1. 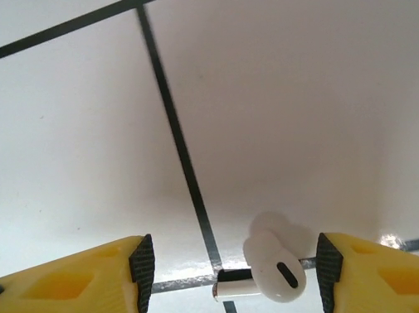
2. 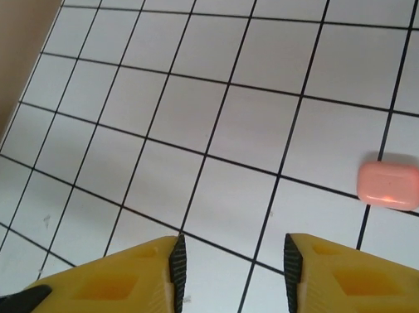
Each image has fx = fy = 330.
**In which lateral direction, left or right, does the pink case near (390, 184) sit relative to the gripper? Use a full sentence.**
In this image, the pink case near (390, 184) sits on the gripper's right.

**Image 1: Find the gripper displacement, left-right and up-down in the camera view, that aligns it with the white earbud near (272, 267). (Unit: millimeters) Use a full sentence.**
In the plane at right angles to the fingers, the tool must move to align with the white earbud near (272, 267) by 13 millimeters right and 16 millimeters down.

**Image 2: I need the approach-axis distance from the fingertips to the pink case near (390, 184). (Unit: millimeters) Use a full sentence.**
For the fingertips to be even with the pink case near (390, 184), the arm must advance 192 millimeters.

